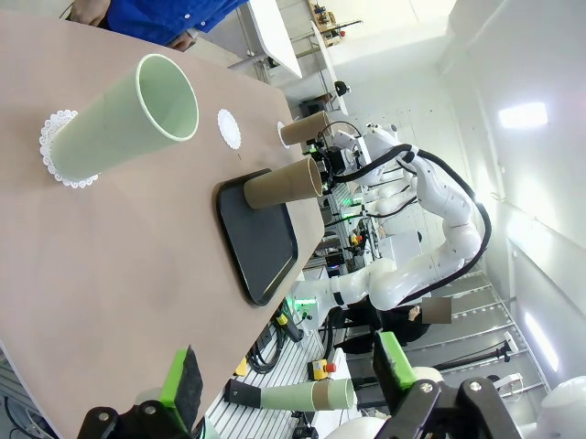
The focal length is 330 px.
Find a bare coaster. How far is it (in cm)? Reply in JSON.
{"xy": [230, 128], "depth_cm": 72.0}
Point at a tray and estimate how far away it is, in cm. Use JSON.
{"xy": [261, 242], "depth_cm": 74.7}
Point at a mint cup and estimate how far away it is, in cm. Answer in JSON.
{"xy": [129, 114], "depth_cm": 23.4}
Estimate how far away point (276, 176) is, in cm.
67.6
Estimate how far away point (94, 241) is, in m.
0.335
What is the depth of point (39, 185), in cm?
27.3
